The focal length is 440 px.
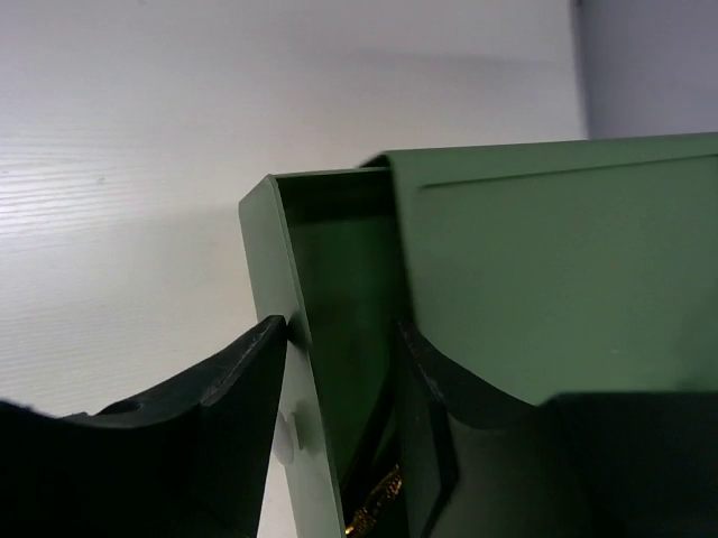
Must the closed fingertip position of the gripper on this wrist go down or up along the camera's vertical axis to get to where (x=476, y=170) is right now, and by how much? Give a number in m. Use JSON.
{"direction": "up", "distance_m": 0.056}

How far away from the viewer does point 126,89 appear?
0.30 meters

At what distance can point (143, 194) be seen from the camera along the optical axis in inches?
12.02

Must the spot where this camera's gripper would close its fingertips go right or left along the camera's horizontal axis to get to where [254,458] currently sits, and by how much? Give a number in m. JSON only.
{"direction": "left", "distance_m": 0.019}

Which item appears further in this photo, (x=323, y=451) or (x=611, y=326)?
(x=611, y=326)

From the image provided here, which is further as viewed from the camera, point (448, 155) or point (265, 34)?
point (265, 34)

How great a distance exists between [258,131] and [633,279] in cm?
27.0

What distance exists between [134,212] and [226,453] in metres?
0.27

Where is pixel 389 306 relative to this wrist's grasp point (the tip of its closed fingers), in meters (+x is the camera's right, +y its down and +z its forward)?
(0.023, -0.002, 0.069)

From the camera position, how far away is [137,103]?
30.3 centimetres

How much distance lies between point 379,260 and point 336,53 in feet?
0.77

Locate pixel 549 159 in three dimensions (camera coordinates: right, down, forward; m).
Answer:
(0.077, -0.046, 0.173)

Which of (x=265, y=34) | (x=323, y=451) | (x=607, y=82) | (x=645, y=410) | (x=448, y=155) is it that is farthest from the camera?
(x=607, y=82)

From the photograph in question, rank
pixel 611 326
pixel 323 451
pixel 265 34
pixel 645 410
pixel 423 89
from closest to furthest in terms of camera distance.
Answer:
pixel 645 410 < pixel 323 451 < pixel 611 326 < pixel 265 34 < pixel 423 89

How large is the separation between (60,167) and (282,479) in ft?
0.91

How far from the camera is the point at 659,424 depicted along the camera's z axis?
0.106 feet

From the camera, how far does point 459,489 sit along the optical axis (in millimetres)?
60

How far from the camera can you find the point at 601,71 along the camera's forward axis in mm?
510

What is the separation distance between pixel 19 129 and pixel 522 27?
45.0 centimetres

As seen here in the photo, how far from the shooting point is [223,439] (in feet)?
0.27

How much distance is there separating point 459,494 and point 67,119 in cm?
33.3

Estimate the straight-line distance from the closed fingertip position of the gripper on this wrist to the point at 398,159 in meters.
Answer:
0.06

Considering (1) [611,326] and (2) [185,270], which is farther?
(2) [185,270]

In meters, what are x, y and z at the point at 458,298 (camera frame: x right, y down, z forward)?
(0.038, 0.008, 0.161)

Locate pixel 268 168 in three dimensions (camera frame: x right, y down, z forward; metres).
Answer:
(-0.067, -0.084, 0.341)

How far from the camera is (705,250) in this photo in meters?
0.21

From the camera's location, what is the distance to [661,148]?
197 millimetres
